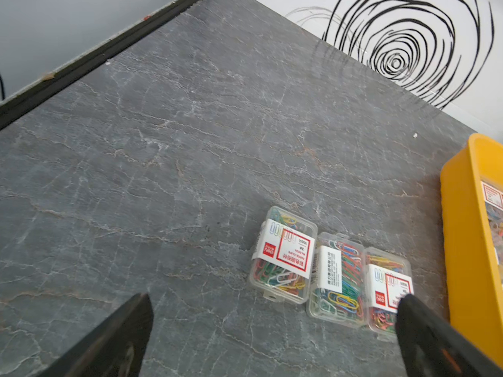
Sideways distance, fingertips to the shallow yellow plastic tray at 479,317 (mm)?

183mm to the right

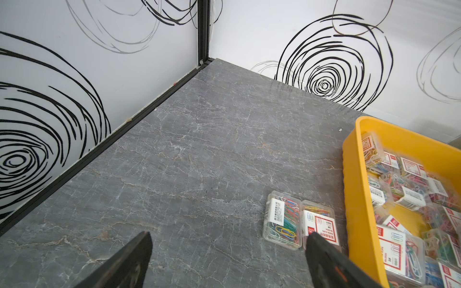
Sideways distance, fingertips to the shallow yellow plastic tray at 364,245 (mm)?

171mm to the right

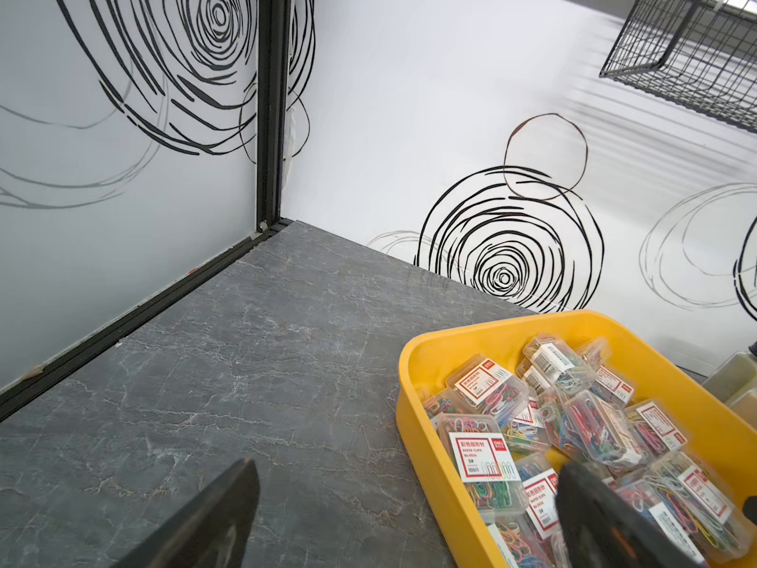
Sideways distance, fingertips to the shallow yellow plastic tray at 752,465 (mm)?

359mm to the right

